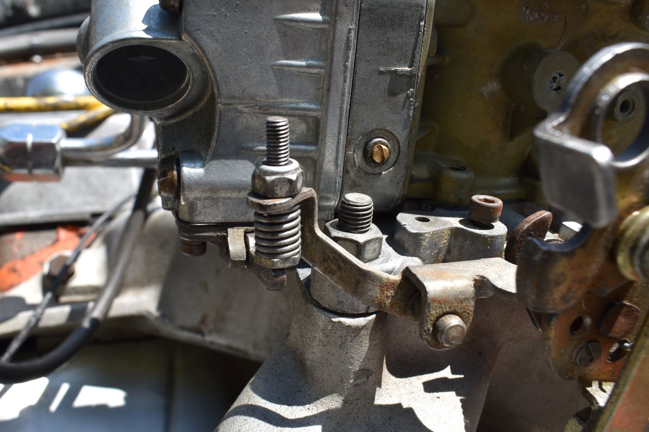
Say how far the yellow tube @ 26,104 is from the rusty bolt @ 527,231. ~36.7 centimeters
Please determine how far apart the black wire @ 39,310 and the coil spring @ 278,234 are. Roughly 20.5 centimeters.
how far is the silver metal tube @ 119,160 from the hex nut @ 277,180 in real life About 22.3 centimeters.
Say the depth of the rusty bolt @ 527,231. Approximately 29.7 centimeters.
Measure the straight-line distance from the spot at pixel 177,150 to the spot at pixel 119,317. Approximately 15.6 centimeters.
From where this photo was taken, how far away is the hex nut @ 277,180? Somewhere near 26.1 centimeters.
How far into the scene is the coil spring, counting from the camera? I'd say 26.8 centimeters.
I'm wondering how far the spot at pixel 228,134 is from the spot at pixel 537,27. Roughly 14.2 centimeters in a straight line.
